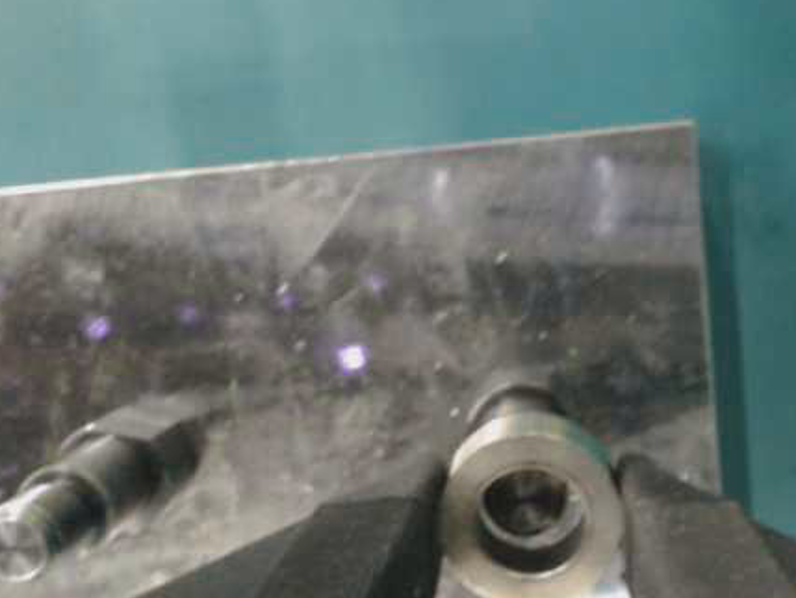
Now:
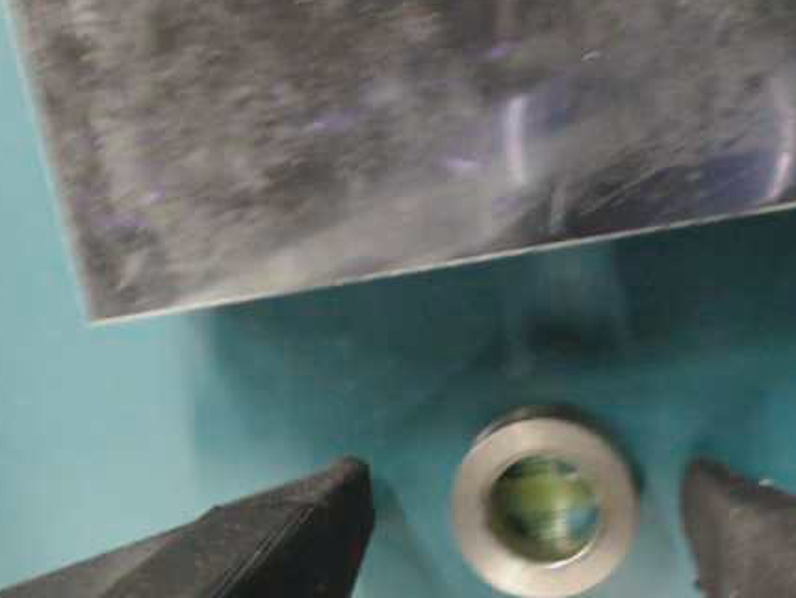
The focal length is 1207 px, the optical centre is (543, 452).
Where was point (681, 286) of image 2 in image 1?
out of view
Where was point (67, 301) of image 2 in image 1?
out of view
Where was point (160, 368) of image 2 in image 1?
out of view
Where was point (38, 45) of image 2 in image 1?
out of view
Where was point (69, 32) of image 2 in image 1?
out of view
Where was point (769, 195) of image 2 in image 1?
out of view
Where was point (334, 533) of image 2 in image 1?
on the gripper
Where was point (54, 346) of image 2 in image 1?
out of view
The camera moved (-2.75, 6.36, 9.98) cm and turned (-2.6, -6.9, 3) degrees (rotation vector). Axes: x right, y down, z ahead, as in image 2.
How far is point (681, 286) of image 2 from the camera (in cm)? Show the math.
Match in image 1: out of view, so can't triangulate
Estimated depth ≈ 16.2 cm
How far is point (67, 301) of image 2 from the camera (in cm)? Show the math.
Match in image 1: out of view, so can't triangulate
Estimated depth ≈ 16.8 cm
